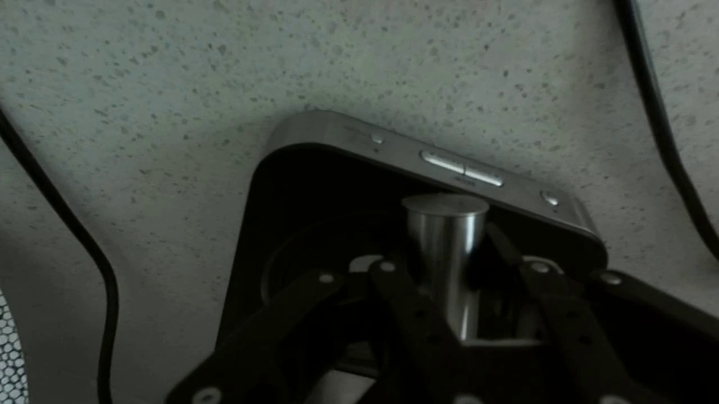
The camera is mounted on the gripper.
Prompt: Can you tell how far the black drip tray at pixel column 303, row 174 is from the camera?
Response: Around 6.8 in.

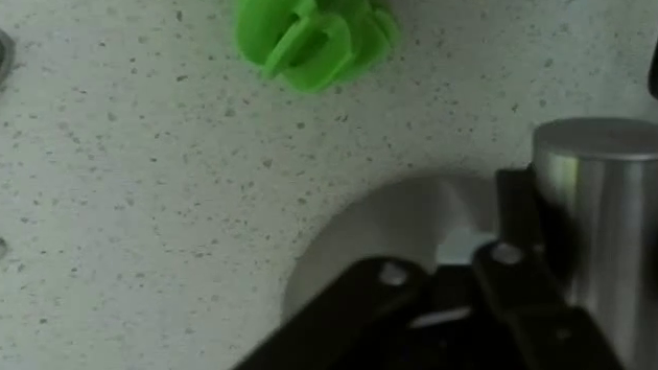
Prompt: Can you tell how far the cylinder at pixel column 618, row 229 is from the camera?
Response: Around 5.6 in.

